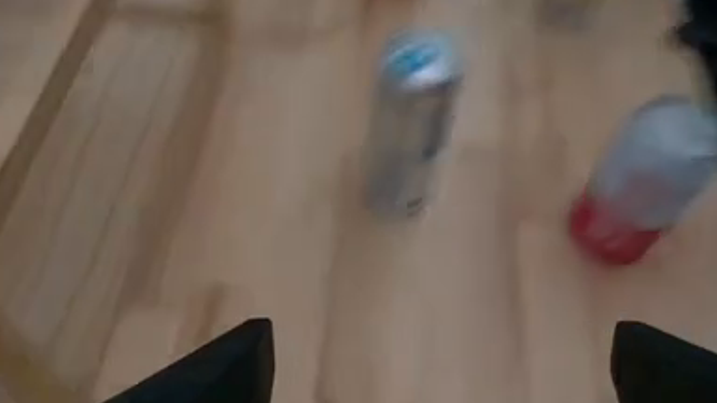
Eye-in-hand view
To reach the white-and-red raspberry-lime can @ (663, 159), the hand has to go right.
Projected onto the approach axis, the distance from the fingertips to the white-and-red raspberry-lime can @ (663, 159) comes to 27 cm.
